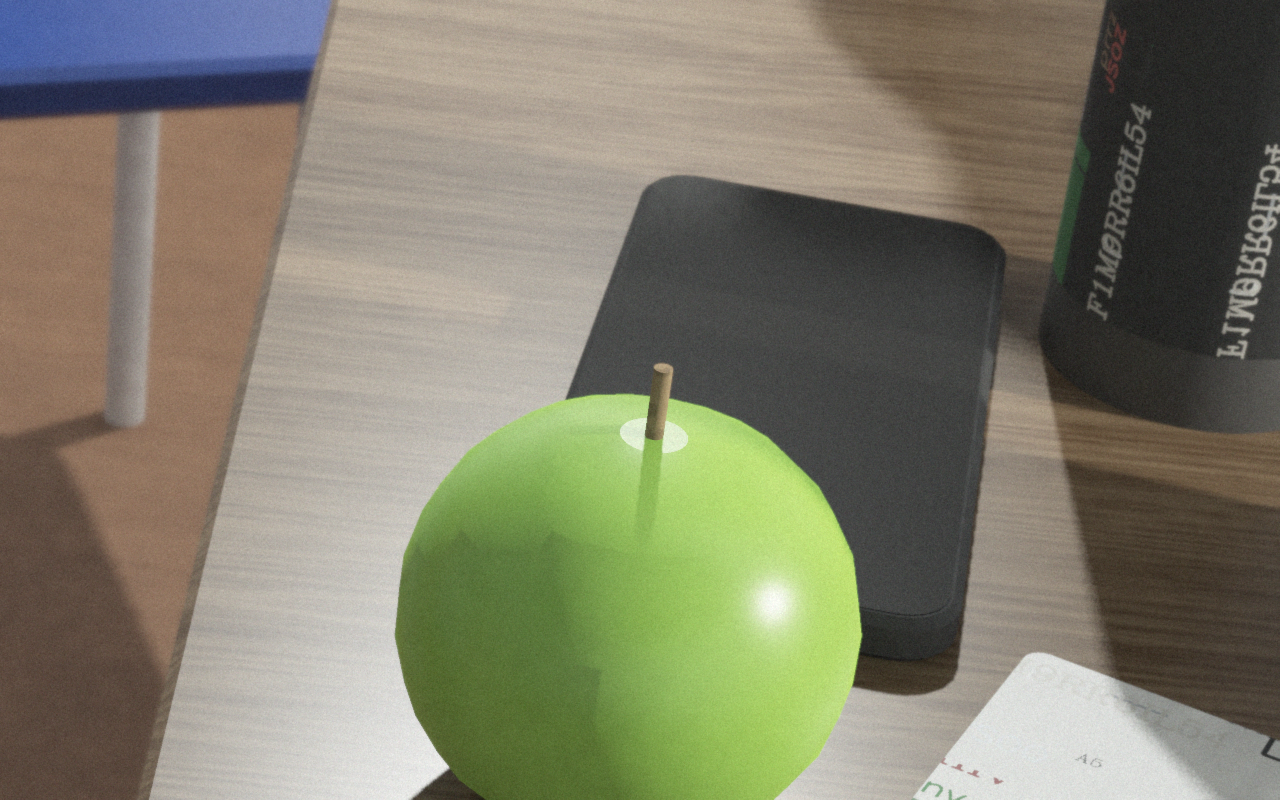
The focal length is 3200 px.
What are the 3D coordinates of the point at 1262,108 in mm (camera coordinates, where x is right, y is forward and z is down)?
(103, 530, -48)

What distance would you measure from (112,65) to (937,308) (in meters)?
1.19

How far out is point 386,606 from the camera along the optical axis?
18.98 inches

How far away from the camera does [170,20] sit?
5.791 ft

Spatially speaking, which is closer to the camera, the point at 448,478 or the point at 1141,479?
the point at 448,478

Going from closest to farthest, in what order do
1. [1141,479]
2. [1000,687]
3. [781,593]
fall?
[781,593]
[1000,687]
[1141,479]

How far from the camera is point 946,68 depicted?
2.257 feet

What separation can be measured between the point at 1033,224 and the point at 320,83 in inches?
5.71

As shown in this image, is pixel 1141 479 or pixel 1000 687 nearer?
pixel 1000 687

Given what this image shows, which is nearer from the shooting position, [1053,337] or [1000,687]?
[1000,687]

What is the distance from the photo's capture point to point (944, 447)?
0.53 meters

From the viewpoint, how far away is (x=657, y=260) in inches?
22.61

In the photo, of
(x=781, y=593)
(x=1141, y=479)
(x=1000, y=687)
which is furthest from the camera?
(x=1141, y=479)

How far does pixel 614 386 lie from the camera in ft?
1.75

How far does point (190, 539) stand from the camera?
2159 millimetres

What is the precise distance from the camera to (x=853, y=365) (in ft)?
1.80

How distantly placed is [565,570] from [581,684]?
0.01 m

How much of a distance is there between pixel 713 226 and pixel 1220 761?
0.16 meters

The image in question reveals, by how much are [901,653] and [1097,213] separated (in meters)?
0.11

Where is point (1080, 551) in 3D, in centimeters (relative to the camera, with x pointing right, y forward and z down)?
(7.2, 52.0, 2.5)

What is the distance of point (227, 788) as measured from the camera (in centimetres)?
43.9

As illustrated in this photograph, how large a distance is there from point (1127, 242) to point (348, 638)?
0.16m

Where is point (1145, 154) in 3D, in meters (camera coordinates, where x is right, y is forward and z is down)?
(0.086, 0.543, -0.042)
